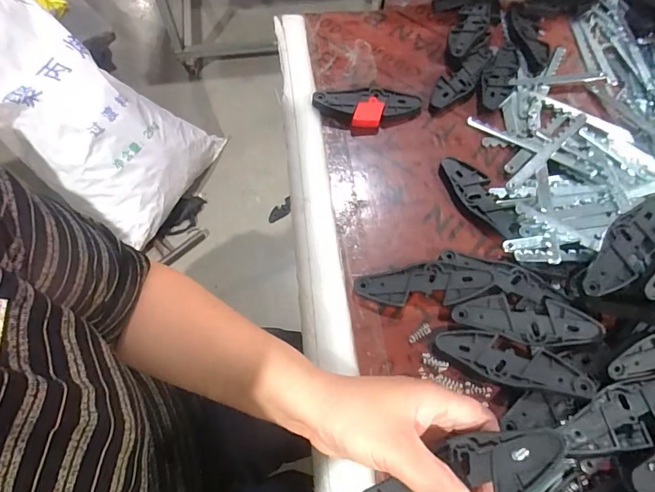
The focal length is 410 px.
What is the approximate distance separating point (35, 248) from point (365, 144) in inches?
13.26

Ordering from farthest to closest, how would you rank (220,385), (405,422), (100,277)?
(220,385)
(100,277)
(405,422)

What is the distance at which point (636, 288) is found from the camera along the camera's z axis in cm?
36.5

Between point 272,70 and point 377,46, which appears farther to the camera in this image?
point 272,70

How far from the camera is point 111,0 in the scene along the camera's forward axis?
5.697 ft

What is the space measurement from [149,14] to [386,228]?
1.699m

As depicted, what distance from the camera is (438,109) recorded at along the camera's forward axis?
0.488 meters

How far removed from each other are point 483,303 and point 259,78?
136.3 centimetres

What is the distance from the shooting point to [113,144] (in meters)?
1.021

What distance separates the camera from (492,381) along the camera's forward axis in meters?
0.348

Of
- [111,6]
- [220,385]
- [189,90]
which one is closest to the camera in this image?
[220,385]

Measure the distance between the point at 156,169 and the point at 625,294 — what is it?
104.5 cm

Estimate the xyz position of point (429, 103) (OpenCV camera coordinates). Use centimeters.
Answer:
(12.0, -16.8, 48.9)

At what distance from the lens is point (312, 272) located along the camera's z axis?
1.295 ft

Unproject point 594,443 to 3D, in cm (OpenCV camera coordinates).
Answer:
(20.6, 15.2, 32.1)

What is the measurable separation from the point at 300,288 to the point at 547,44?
0.447m

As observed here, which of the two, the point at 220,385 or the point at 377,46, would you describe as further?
the point at 377,46

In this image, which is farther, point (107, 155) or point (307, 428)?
point (107, 155)

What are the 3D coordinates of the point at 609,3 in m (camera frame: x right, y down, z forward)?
(0.381, -0.327, 0.563)

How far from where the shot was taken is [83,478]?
214mm

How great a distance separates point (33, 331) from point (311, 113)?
358 mm

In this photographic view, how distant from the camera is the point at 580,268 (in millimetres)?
398

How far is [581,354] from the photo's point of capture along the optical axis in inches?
14.34
